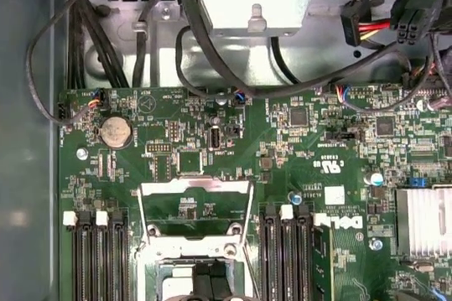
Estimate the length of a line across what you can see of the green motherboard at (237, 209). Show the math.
True span ≈ 22.6 cm
Opposite edges: (60, 208), (398, 210)
Span in the image = √((398 − 60)² + (210 − 208)²) = 338 px
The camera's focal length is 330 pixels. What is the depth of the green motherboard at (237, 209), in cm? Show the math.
Distance from the camera = focal length × true span / span in the image = 330 × 22.6 / 338 = 22.1 cm
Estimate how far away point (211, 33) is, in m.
0.152
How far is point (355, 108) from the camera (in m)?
0.208
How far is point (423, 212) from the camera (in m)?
0.207
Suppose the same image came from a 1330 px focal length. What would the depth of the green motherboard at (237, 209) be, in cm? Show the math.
Distance from the camera = focal length × true span / span in the image = 1330 × 22.6 / 338 = 88.9 cm
